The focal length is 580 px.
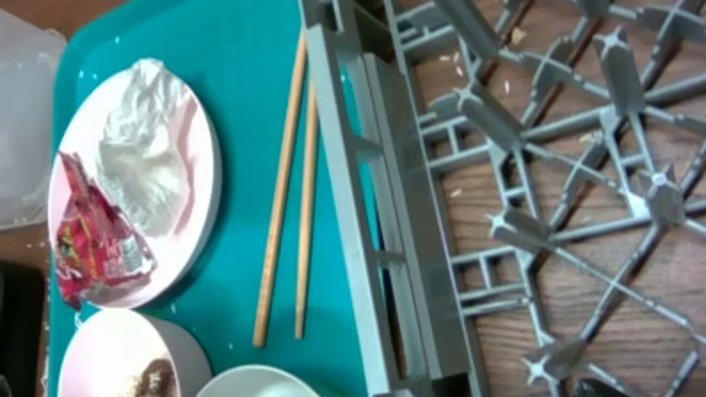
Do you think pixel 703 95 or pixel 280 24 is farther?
pixel 280 24

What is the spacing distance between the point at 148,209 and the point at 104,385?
0.14 m

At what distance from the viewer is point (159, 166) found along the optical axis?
15.14 inches

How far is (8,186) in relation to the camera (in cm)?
45.5

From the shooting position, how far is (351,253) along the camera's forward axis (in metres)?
0.23

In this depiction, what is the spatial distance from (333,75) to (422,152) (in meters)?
0.08

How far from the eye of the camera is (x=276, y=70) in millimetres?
392

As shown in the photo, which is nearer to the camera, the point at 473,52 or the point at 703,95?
the point at 703,95

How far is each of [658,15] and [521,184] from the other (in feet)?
0.31

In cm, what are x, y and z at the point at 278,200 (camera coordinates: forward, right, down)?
(37.0, -4.9, 0.1)

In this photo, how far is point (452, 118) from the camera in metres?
0.32

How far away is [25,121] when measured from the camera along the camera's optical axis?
0.48m

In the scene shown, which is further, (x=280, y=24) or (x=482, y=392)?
(x=280, y=24)

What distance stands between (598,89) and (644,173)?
4.4 cm

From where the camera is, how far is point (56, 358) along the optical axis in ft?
1.48

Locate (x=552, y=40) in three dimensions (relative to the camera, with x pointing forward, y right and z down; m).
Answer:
(0.303, 0.099, -0.080)

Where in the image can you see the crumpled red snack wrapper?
[89, 228]

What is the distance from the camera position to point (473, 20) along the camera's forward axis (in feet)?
0.89
